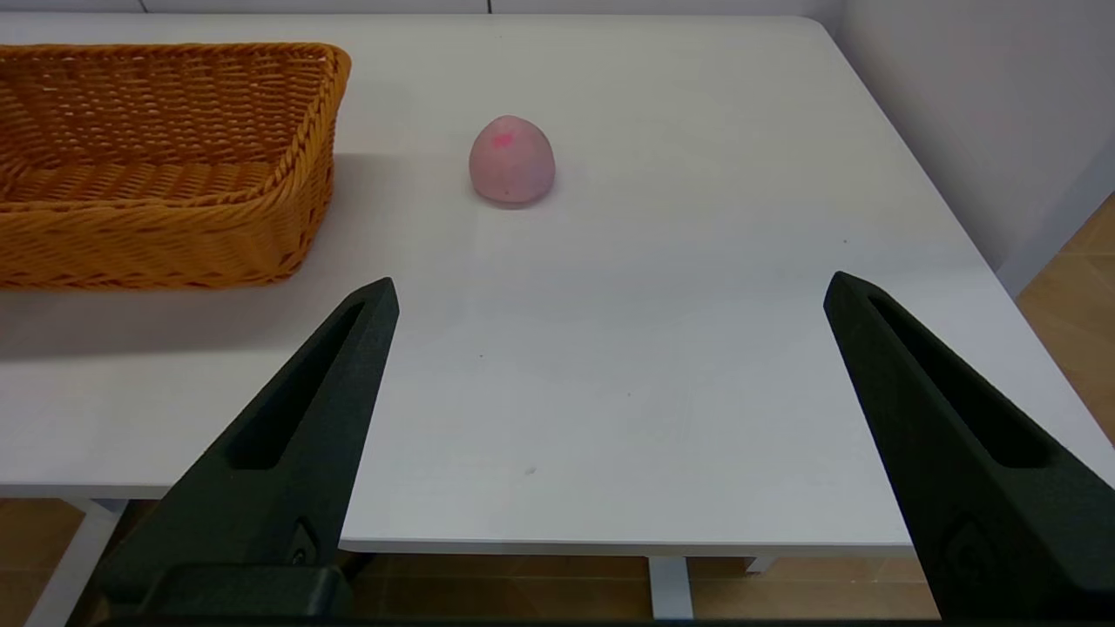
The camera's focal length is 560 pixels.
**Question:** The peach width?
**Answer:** 0.06 m

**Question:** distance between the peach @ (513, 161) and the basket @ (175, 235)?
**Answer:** 0.20 m

